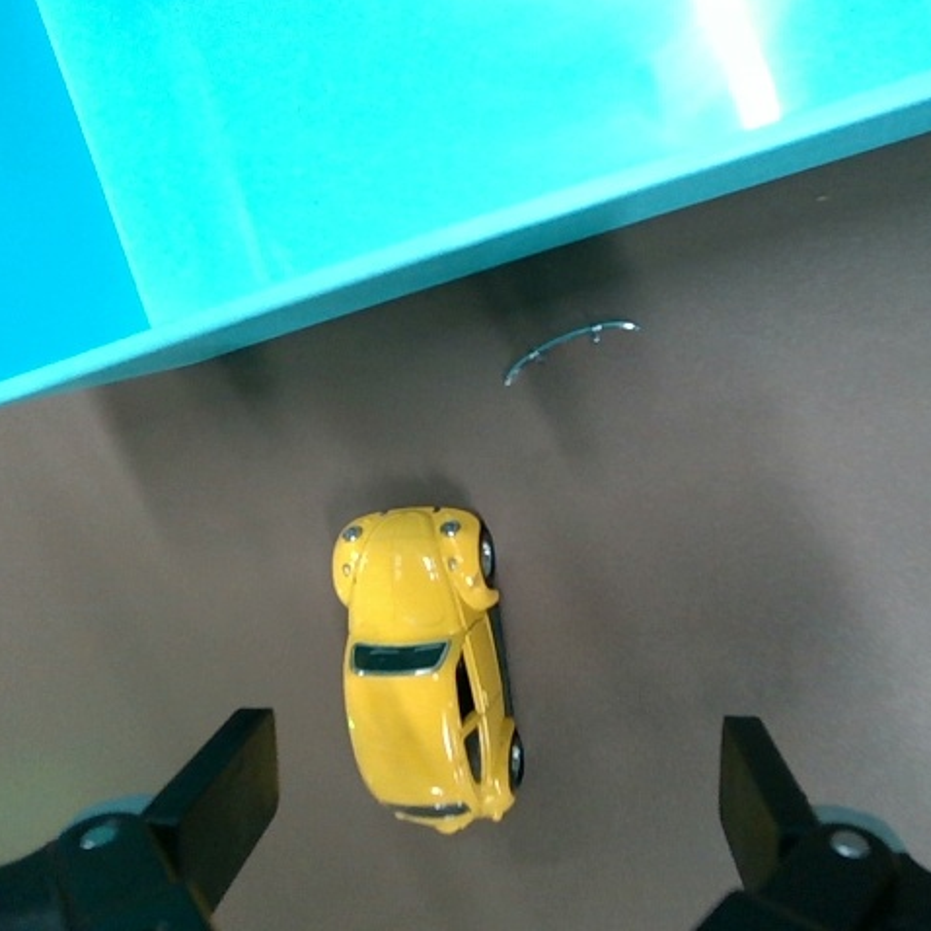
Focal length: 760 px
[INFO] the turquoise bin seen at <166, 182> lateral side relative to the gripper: left
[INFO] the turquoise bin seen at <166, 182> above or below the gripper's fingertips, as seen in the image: above
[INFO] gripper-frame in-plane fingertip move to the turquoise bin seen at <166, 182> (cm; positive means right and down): -10.8, -14.5
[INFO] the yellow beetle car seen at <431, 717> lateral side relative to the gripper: left
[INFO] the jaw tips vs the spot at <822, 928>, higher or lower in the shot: higher
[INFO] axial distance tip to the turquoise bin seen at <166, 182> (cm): 8.0
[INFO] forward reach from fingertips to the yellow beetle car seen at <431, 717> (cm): 5.0
